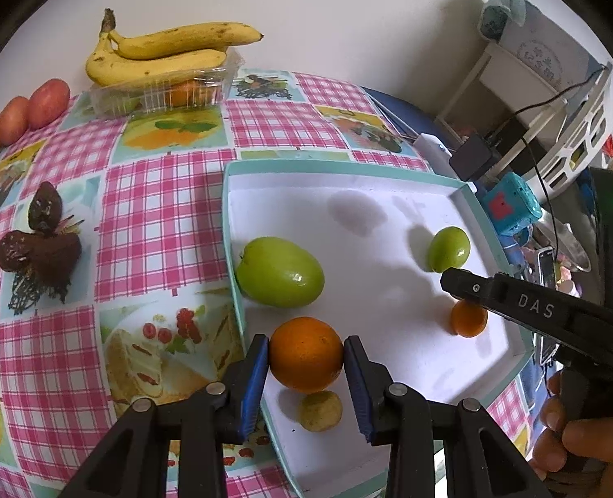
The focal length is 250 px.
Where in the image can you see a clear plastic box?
(164, 93)

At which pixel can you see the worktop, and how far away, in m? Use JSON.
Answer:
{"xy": [164, 216], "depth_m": 0.166}

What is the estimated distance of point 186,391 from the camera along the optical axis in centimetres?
11.6

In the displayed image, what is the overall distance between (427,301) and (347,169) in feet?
0.44

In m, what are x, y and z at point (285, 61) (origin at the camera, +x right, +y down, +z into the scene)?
(-0.035, -0.329, 0.346)

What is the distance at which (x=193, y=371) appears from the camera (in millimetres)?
123

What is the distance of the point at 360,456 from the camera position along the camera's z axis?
12.0 cm

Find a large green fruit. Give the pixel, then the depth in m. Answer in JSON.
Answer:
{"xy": [280, 271], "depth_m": 0.130}

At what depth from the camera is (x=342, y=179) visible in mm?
219

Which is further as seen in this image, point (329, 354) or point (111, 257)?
point (111, 257)

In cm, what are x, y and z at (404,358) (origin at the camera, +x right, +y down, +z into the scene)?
(7.3, 8.0, 16.4)

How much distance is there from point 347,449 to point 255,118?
313 mm

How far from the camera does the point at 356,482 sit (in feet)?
0.34

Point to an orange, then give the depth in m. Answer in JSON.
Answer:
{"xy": [306, 353], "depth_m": 0.103}

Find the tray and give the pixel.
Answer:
[234, 233]

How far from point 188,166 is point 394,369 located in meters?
0.23

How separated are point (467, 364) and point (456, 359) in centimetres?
1.8

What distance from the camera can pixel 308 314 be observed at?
6.29 inches

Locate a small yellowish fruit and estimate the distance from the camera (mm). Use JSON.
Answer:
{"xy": [321, 411], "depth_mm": 113}

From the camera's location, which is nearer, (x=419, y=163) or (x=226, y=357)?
(x=226, y=357)

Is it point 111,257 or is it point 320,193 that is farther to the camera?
point 320,193

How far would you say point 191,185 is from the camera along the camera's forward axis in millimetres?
183

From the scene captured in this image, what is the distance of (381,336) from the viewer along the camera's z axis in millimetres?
167
